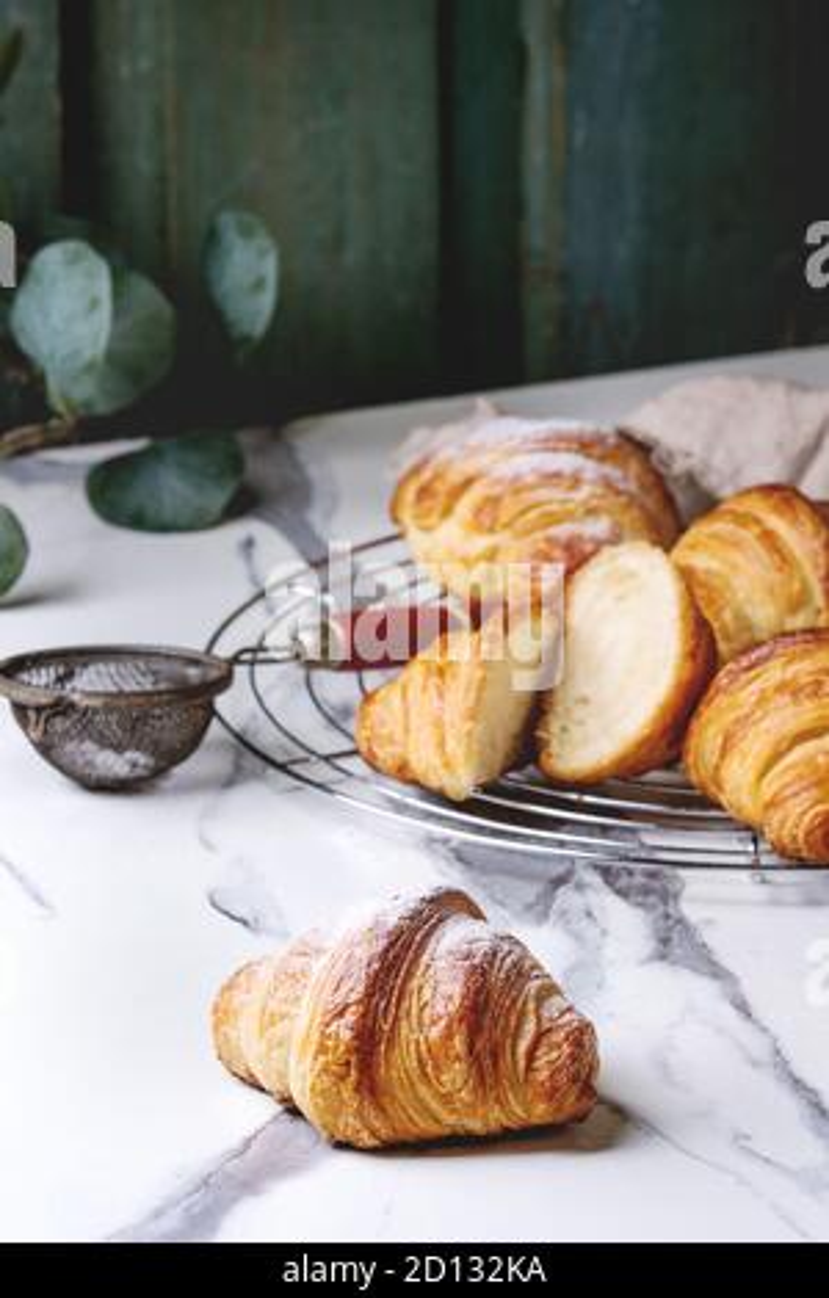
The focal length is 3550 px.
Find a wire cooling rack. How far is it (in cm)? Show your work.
Pixel: (496, 813)
Edge pixels: (208, 647), (811, 868)
Apparent size = sqrt((811 - 208)^2 + (868 - 647)^2) = 642 px
True size ≈ 24.0 cm
Depth = focal length * true size / apparent size = 3550 * 24.0 / 642 = 132.7 cm
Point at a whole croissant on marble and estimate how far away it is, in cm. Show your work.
Pixel: (410, 1028)
Edge pixels: (214, 1012), (595, 1045)
Apparent size = sqrt((595 - 214)^2 + (1045 - 1012)^2) = 382 px
True size ≈ 11.6 cm
Depth = focal length * true size / apparent size = 3550 * 11.6 / 382 = 107.8 cm
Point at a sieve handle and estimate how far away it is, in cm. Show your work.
Pixel: (363, 639)
Edge pixels: (236, 661), (462, 620)
Apparent size = sqrt((462 - 236)^2 + (661 - 620)^2) = 230 px
True size ≈ 9.3 cm
Depth = focal length * true size / apparent size = 3550 * 9.3 / 230 = 143.5 cm
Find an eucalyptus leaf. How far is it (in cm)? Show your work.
Pixel: (64, 316)
Edge pixels: (62, 412), (67, 241)
Apparent size = sqrt((67 - 62)^2 + (412 - 241)^2) = 171 px
True size ≈ 7.9 cm
Depth = focal length * true size / apparent size = 3550 * 7.9 / 171 = 164.0 cm
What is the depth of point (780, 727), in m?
1.260
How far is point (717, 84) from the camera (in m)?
2.116
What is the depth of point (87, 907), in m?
1.224
